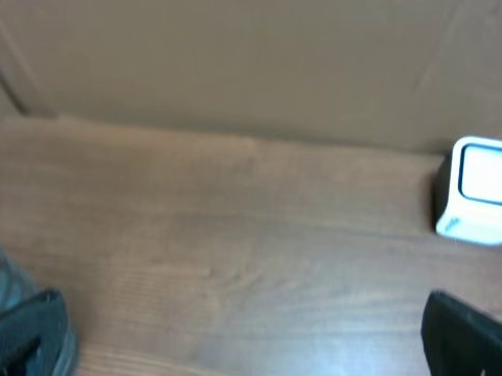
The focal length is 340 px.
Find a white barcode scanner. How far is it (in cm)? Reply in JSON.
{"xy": [480, 182], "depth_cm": 44.9}
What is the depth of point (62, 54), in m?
0.581
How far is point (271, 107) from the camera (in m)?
0.572
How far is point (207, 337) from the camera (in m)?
0.420
